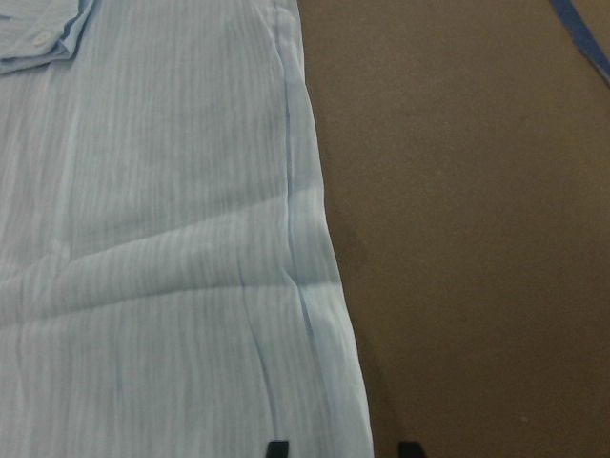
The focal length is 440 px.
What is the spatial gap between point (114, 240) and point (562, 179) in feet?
0.66

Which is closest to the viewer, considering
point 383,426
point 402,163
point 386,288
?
point 383,426

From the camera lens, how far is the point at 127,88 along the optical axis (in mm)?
248

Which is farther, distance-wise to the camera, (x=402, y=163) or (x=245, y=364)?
(x=402, y=163)

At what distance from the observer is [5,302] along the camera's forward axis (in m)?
0.20

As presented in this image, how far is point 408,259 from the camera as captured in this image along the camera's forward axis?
0.18 m

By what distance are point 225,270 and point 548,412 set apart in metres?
0.13

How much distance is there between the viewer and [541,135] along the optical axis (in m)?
0.20

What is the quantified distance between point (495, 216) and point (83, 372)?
0.604 ft

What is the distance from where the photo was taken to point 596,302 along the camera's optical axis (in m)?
0.16

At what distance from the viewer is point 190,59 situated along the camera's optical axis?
0.25 meters

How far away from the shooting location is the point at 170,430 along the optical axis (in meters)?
0.17

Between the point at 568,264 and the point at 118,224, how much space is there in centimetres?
19.7

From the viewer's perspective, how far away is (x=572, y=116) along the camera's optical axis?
197mm

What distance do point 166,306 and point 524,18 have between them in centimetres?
22.4

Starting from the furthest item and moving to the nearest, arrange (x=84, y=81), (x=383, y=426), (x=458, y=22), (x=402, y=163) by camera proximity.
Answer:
1. (x=84, y=81)
2. (x=458, y=22)
3. (x=402, y=163)
4. (x=383, y=426)

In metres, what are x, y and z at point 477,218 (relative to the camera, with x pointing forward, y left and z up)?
(0.185, -0.072, 0.004)

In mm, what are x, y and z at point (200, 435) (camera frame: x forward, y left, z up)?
(166, 40, -79)

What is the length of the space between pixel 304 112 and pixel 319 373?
0.12 meters

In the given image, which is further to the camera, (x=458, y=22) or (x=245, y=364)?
(x=458, y=22)

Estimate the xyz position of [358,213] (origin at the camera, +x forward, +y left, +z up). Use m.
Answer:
(0.195, -0.023, 0.006)

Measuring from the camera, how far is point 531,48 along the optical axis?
0.21 m

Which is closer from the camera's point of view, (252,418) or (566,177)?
(252,418)
